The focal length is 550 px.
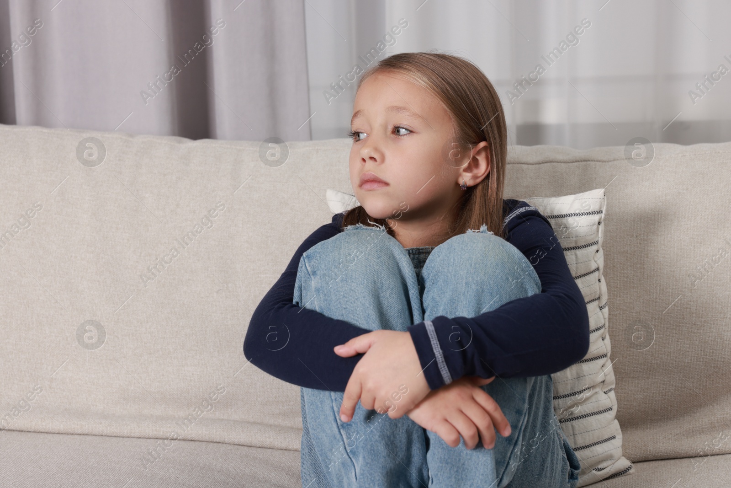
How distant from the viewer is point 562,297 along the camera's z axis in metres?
0.68

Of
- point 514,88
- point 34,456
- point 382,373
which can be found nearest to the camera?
point 382,373

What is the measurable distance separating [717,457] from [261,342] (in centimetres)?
81

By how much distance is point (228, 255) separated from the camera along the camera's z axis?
1041 millimetres

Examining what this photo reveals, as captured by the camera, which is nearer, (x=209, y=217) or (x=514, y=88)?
(x=209, y=217)

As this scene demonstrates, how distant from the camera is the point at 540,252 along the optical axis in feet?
2.64

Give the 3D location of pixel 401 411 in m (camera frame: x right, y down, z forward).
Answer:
(0.04, 0.19, 0.61)

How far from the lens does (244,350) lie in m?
0.78

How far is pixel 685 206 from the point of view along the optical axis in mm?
990

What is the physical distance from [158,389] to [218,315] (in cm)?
18

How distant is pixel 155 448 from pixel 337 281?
0.53m

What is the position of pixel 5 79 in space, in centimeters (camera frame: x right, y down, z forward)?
(-102, -47, 156)

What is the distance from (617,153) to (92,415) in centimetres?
112

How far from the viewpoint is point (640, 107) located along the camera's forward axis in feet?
4.71

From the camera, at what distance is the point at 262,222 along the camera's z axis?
3.45ft

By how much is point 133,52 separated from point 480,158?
1.01 m

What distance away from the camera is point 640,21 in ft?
4.60

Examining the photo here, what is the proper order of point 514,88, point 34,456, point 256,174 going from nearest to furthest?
point 34,456 → point 256,174 → point 514,88

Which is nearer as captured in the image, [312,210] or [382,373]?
[382,373]

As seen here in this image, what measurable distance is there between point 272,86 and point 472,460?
1.15 meters

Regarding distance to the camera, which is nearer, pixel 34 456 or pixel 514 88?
pixel 34 456

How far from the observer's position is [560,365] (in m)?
0.65

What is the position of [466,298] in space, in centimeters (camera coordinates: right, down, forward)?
(12, 6, 65)
